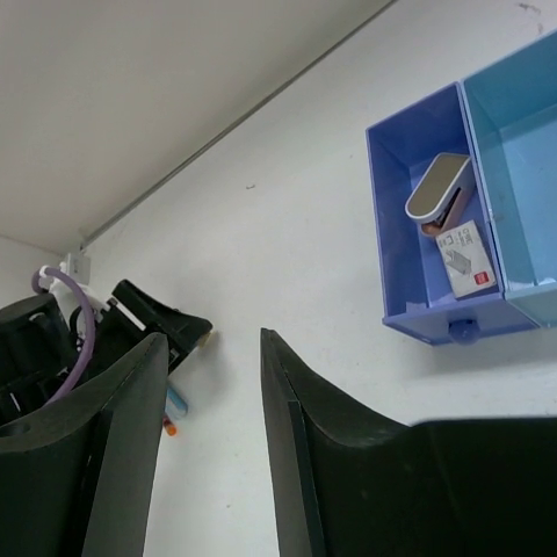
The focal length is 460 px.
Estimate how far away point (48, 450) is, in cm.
5.5
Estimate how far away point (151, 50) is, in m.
0.57
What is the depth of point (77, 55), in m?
0.58
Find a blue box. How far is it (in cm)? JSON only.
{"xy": [533, 103], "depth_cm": 33.0}
